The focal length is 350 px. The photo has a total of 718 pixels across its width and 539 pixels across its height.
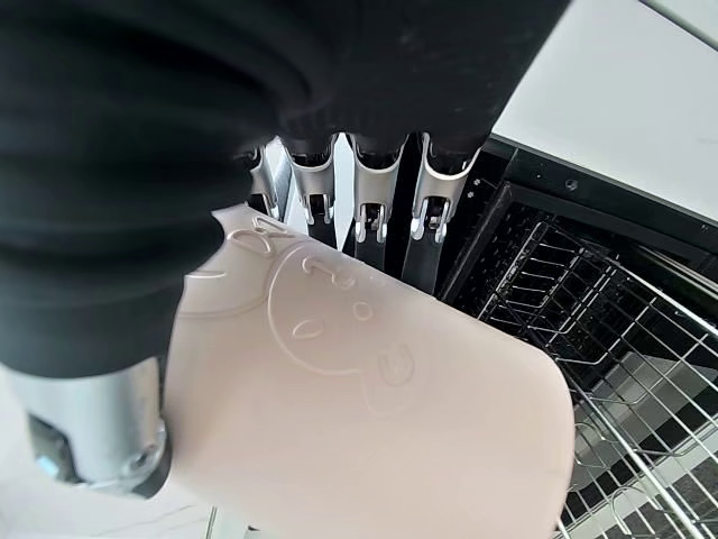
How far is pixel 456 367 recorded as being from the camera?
9.0cm

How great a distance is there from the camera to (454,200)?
12.1cm

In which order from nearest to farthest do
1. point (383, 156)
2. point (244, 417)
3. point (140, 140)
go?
point (140, 140)
point (244, 417)
point (383, 156)

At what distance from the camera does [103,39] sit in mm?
34

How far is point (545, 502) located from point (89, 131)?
10.7 centimetres

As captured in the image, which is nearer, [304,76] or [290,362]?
[304,76]

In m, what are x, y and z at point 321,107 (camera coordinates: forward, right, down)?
(0.066, -0.005, -0.034)

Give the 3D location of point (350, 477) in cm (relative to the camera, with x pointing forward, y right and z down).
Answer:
(7.9, 0.1, 4.1)

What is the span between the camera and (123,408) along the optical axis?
0.191 feet

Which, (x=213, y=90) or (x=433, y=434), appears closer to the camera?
(x=213, y=90)

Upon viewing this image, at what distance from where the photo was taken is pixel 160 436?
0.07 meters

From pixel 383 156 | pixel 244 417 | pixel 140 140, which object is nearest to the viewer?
pixel 140 140

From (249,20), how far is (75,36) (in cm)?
1.8

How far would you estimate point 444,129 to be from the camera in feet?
0.25

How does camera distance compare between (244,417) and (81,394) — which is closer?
(81,394)

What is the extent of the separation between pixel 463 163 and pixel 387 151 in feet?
0.09

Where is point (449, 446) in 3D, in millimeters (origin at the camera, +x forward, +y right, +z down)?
(81, 23, 35)

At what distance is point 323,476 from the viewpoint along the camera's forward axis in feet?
0.26

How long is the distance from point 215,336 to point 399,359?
0.04 m

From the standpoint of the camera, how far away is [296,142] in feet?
0.32

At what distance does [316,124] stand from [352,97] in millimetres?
10

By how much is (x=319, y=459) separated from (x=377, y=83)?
0.251 feet

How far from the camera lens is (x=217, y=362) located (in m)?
0.08
